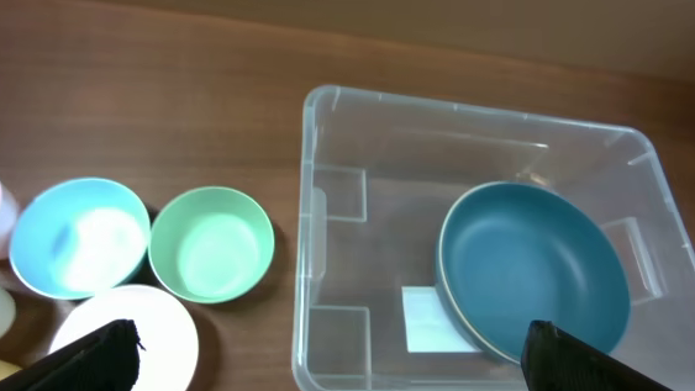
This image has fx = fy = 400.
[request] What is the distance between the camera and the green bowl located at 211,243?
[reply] around 43.0 cm
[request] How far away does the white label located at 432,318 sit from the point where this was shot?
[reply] around 44.6 cm
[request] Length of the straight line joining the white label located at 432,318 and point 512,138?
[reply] around 21.7 cm
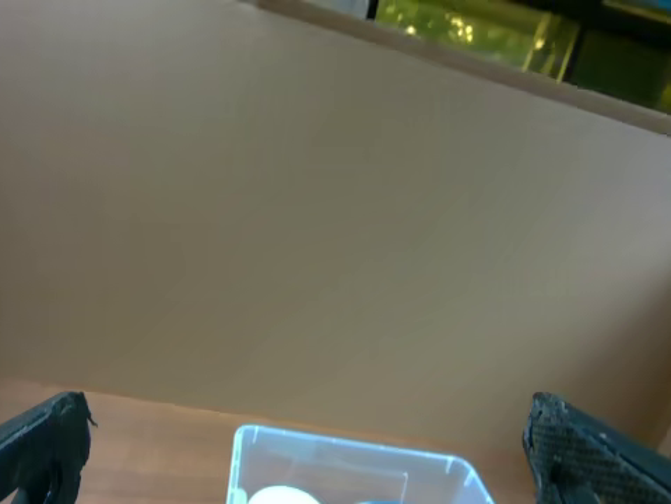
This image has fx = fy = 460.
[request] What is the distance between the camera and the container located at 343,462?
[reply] around 71.5 cm
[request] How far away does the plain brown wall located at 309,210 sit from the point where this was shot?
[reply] around 80.0 cm
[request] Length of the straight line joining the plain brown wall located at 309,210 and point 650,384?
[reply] around 86.8 cm
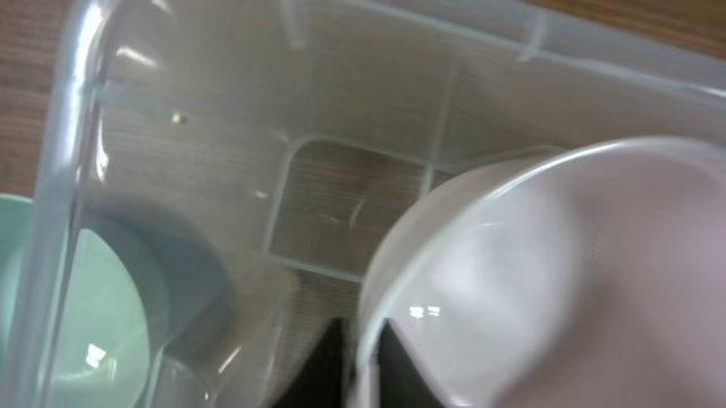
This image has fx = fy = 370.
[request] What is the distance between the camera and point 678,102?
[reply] around 19.9 cm
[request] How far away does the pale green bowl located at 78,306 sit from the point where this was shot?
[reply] around 19.7 cm
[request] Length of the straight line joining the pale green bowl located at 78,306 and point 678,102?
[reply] around 34.4 cm
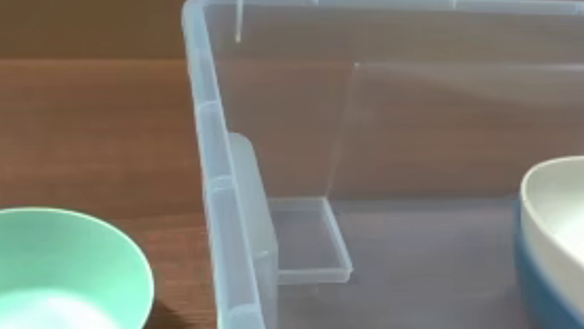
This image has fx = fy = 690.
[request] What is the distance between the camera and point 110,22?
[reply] around 57.9 cm
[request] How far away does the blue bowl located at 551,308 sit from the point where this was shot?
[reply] around 30.5 cm
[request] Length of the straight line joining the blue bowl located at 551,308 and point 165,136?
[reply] around 29.3 cm
